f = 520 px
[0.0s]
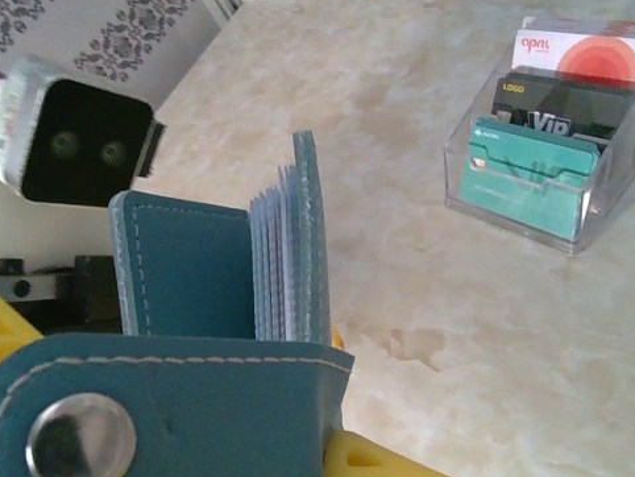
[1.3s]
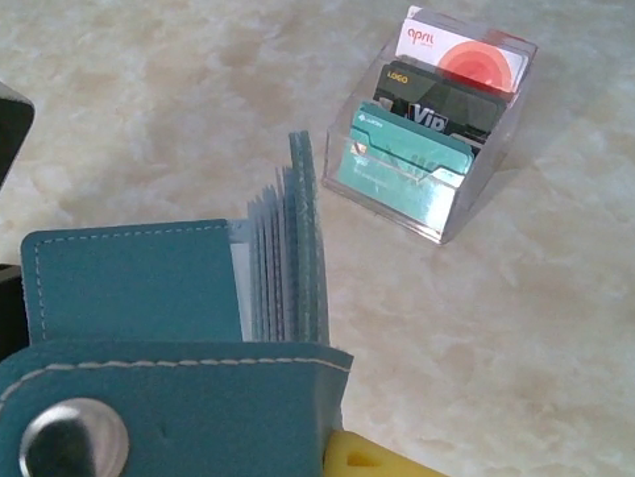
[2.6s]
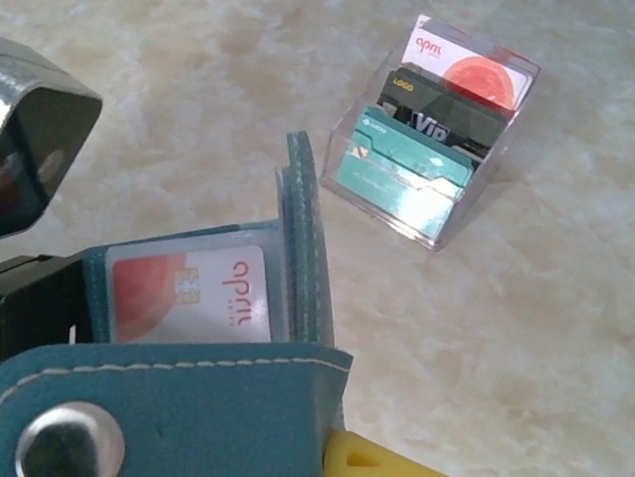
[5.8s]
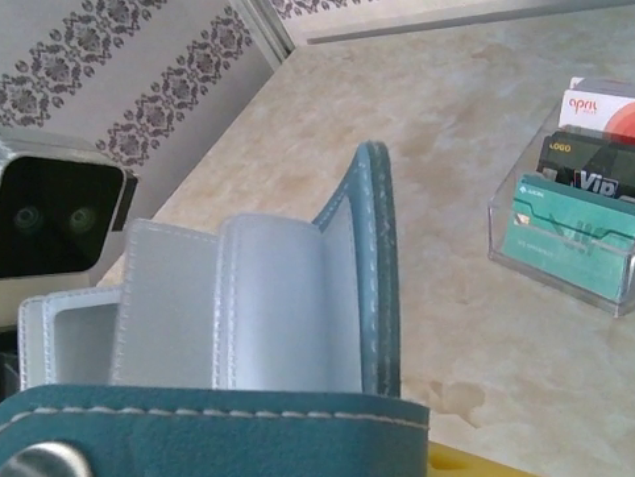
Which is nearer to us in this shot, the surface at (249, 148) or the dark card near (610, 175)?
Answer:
The dark card near (610, 175)
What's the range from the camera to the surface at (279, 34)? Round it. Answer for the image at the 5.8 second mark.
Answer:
87 centimetres
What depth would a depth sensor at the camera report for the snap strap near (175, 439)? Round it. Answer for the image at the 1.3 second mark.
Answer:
6 centimetres
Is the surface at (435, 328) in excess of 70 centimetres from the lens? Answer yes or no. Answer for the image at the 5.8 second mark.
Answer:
No
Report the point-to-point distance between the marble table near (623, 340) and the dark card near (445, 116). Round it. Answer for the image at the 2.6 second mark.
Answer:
19 centimetres
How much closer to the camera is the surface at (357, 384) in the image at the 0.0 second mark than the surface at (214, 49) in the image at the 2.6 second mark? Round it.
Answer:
14 centimetres
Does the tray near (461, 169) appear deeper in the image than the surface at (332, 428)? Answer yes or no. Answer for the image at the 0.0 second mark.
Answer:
Yes
